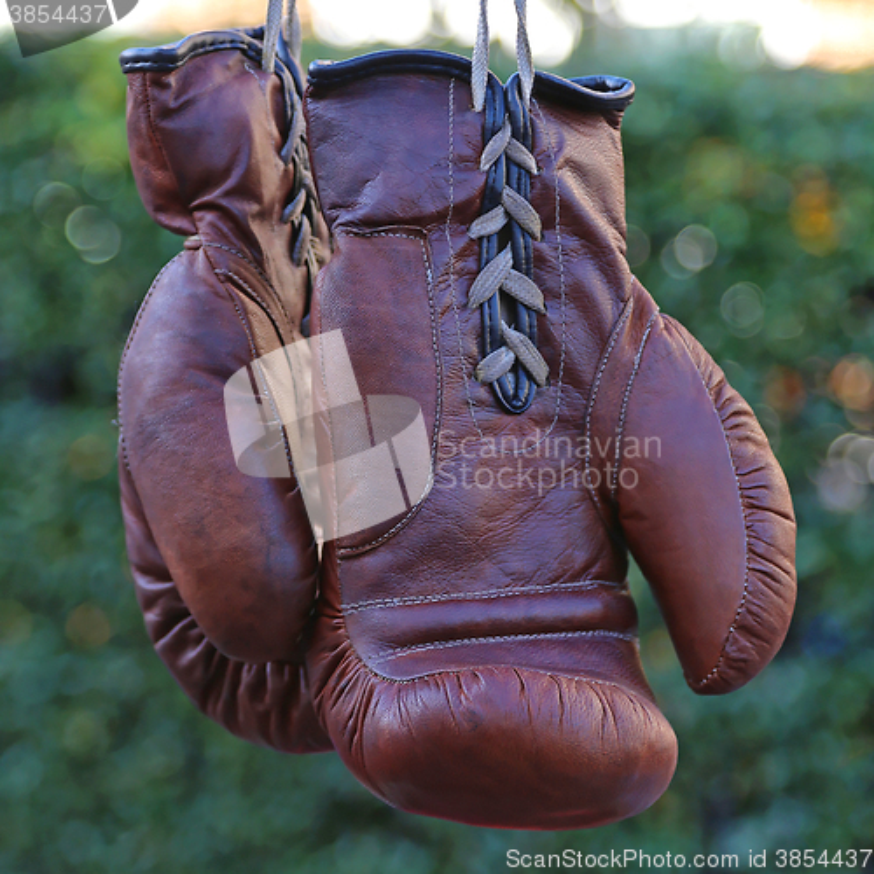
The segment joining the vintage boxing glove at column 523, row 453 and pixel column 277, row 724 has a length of 157 mm.
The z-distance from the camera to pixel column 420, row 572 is 514 mm.
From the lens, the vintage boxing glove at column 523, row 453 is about 522 mm away.
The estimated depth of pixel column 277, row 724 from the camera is 580 mm.
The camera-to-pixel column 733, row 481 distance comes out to 521 mm.
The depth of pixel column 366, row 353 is 523 mm.
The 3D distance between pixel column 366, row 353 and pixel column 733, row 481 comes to 142 mm.
